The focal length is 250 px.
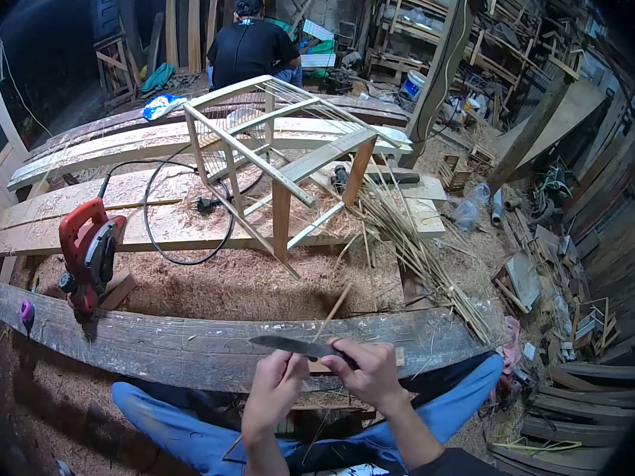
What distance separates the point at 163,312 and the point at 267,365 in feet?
2.240

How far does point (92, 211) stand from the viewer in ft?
1.149

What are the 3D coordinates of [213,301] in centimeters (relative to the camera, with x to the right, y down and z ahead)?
(-36.3, 22.5, 78.4)

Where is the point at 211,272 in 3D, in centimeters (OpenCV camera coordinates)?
(-38.0, 12.5, 81.3)

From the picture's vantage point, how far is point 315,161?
1.031 feet

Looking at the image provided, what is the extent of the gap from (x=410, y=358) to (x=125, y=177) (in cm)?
85.3

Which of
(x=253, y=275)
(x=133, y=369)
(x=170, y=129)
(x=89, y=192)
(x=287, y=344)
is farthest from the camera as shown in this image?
(x=253, y=275)

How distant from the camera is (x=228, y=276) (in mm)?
834

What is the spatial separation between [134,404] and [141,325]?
160mm

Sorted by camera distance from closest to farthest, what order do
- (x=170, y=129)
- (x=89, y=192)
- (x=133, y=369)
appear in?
1. (x=133, y=369)
2. (x=89, y=192)
3. (x=170, y=129)

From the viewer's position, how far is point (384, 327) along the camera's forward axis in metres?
0.430

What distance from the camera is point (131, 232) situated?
46.0 centimetres

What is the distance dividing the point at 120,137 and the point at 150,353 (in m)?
0.776

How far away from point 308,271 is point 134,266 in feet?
2.341

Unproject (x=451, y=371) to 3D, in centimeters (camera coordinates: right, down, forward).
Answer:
(38.2, 36.9, 53.2)

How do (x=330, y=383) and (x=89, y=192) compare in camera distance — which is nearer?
(x=330, y=383)

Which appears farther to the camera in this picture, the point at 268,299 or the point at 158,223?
the point at 268,299

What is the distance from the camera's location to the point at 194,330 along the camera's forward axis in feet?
1.211

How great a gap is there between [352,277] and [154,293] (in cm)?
79.6

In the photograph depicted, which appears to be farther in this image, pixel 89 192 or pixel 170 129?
pixel 170 129

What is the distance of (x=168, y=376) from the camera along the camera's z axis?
1.018 feet

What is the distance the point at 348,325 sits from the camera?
1.395 ft

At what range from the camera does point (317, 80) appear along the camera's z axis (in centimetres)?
220.4
